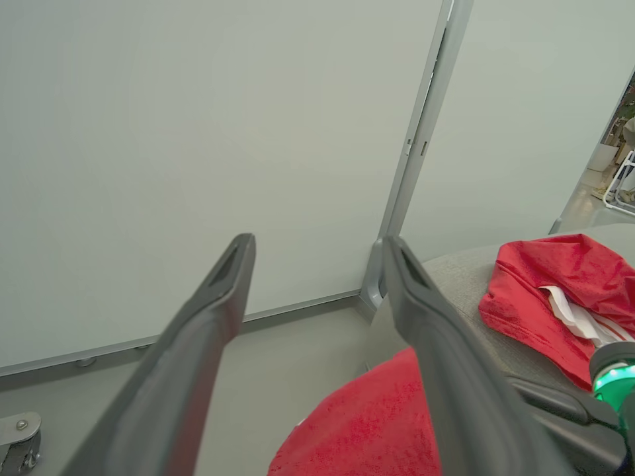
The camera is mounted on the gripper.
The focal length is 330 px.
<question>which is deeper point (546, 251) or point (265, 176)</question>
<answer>Point (265, 176)</answer>
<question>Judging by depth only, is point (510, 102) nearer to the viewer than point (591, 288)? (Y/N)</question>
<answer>N</answer>
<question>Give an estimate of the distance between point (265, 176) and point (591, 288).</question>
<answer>50.9 centimetres</answer>
